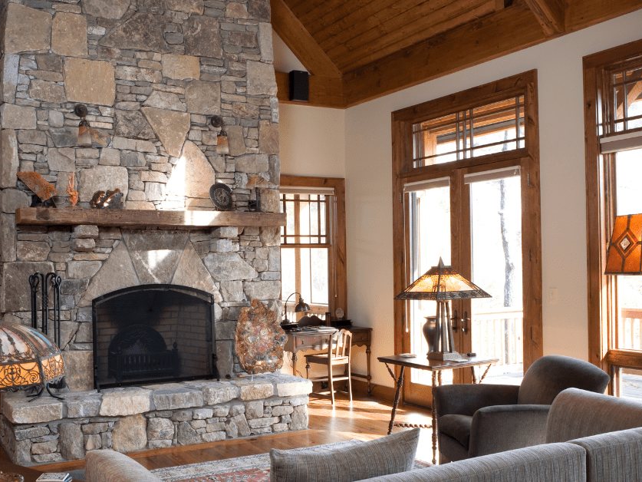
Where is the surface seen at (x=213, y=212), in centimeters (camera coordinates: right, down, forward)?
(-88, -24, 558)

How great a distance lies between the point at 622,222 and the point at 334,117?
4570 millimetres

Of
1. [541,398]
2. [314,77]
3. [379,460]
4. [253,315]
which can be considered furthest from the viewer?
[314,77]

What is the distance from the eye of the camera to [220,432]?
536cm

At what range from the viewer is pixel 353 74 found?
7.55 meters

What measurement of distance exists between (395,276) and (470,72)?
2.11 m

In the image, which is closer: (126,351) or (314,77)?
(126,351)

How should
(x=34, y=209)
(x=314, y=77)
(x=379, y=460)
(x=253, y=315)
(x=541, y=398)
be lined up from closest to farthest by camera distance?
(x=379, y=460) → (x=541, y=398) → (x=34, y=209) → (x=253, y=315) → (x=314, y=77)

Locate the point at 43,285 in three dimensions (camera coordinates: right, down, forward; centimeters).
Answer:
(-211, 34, 509)

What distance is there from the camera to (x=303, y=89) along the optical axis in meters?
7.35

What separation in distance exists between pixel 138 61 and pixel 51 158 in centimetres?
109

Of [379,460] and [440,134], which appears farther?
[440,134]

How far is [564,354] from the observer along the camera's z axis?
17.6 ft

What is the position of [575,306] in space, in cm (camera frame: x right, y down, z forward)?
(191, 49, 530)

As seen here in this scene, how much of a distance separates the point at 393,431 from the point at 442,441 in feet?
5.71

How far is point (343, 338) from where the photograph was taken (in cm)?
686

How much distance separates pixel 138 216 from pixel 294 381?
186 centimetres

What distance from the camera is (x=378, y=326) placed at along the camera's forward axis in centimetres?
728

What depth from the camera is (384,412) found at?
6.53 meters

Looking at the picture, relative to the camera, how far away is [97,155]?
5387 millimetres

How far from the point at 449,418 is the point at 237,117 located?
3.25 m

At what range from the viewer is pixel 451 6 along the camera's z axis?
614 cm

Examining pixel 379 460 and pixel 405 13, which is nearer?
pixel 379 460
